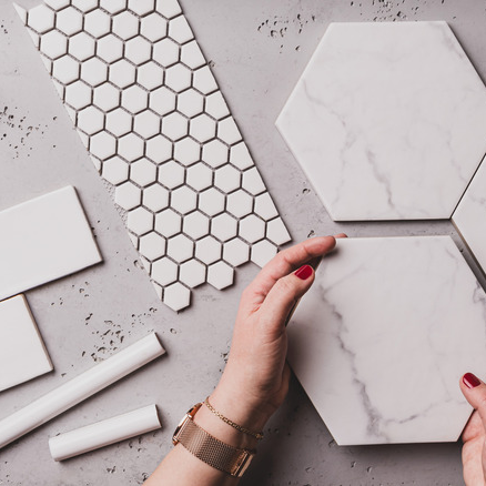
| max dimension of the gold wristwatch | 6.5 centimeters. |
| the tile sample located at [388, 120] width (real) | 17.5 centimeters. |
